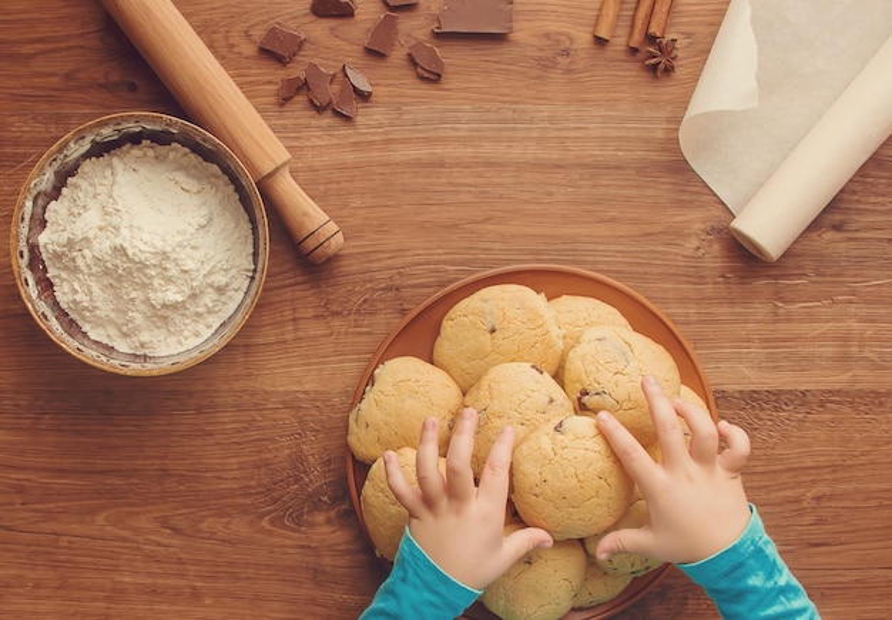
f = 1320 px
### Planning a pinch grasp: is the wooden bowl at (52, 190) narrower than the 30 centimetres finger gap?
yes

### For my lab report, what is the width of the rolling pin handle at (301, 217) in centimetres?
Width-wise, the rolling pin handle at (301, 217) comes in at 2.3 centimetres.

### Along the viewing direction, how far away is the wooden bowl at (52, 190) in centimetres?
The wooden bowl at (52, 190) has a depth from the camera of 79.8 centimetres.

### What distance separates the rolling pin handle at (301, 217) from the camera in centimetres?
The z-distance from the camera to the rolling pin handle at (301, 217) is 81.8 centimetres.

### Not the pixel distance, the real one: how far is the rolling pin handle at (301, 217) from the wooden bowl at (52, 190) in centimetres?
The wooden bowl at (52, 190) lies at a distance from the rolling pin handle at (301, 217) of about 15.1 centimetres.

